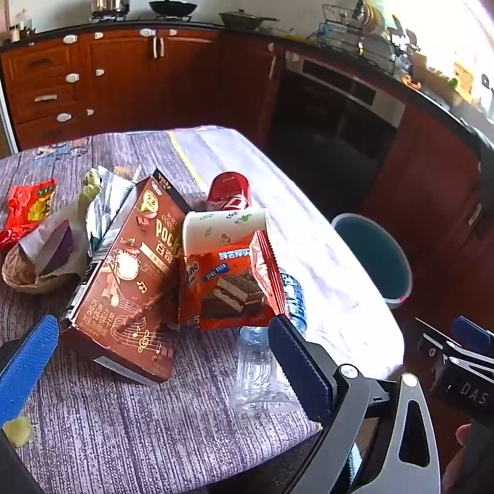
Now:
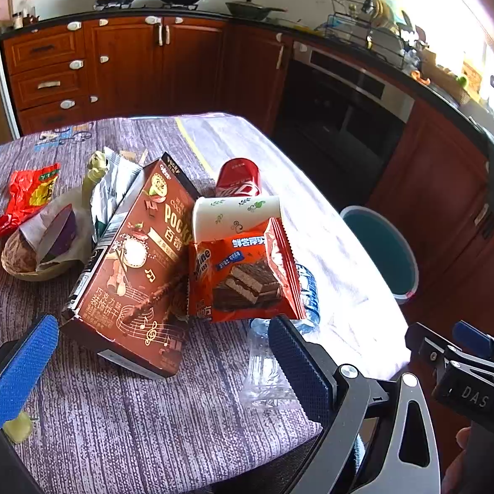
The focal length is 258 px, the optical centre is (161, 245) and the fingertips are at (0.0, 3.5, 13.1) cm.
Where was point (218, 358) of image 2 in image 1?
[209, 364]
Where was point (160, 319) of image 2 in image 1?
[153, 328]
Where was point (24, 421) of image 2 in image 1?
[24, 424]
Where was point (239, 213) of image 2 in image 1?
[227, 227]
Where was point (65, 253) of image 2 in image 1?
[62, 267]
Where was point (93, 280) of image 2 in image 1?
[89, 292]
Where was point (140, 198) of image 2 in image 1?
[133, 215]
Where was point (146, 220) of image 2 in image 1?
[138, 235]
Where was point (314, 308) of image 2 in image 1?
[300, 316]
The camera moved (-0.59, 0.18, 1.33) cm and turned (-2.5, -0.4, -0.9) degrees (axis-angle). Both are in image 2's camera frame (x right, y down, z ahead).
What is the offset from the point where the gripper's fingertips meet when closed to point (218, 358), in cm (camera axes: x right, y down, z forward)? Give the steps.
In image 1: (209, 364)
Lens distortion: significant, but it mostly cancels in the depth
Without the rotation = (209, 364) rotated by (2.5, 0.4, 0.9) degrees = (208, 351)
Disparity in x = 208 - 218 = -10 px
Pixels from centre = 208 - 161 = 47 px
Depth = (focal length × move right - pixels from centre × move ahead) / disparity = (258 × (-0.59) - 47 × 1.33) / (-10) = (-152.22 - 62.51) / (-10) = -214.73 / (-10) = 21.5 cm
Right of the camera ≈ 5.2 cm
Down from the camera ≈ 10.2 cm
Offset = (right, down, depth) - fingertips = (5.2, 10.2, 21.5) - (0.0, 3.5, 13.1) = (5.2, 6.7, 8.4) cm
Between the fingers? no
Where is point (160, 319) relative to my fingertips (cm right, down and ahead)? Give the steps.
In image 1: (153, 328)
Lens distortion: small
Without the rotation = (153, 328) rotated by (2.5, 0.4, 0.9) degrees = (154, 316)
Disparity in x = 154 - 160 = -6 px, too small to triangulate
Depth ≈ 19.1 cm
Right of the camera = (x - centre x) × depth / focal length = (160 - 161) × 19.1 / 258 = -0.1 cm
Down from the camera = (y - centre y) × depth / focal length = (319 - 245) × 19.1 / 258 = 5.5 cm
Offset = (right, down, depth) - fingertips = (-0.1, 5.5, 19.1) - (0.0, 3.5, 13.1) = (-0.1, 2.0, 6.0) cm
Between the fingers? no
